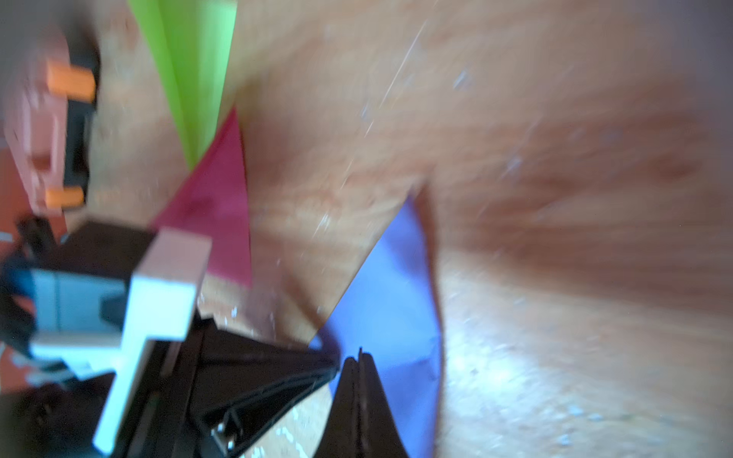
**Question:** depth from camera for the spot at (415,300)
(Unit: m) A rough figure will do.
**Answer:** about 0.14 metres

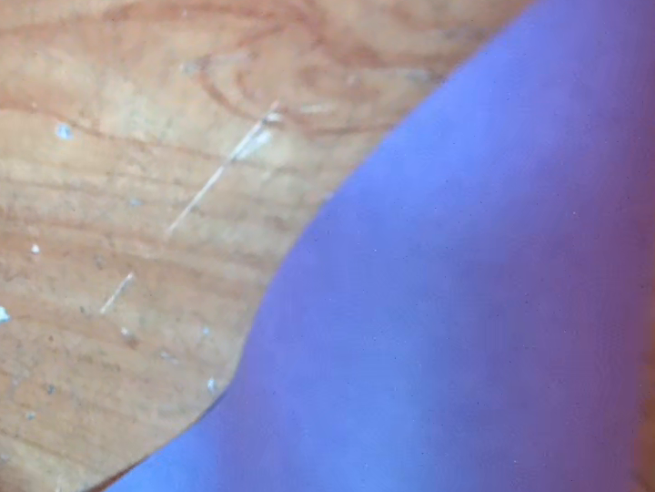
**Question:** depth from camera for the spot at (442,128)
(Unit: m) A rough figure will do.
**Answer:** about 0.07 metres

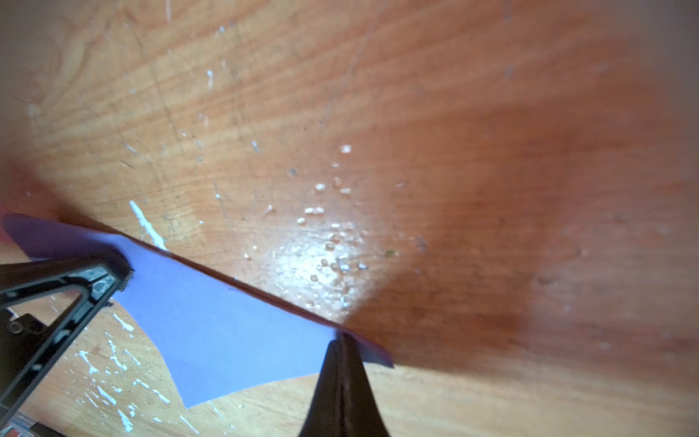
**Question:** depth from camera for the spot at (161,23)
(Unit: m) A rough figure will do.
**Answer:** about 0.07 metres

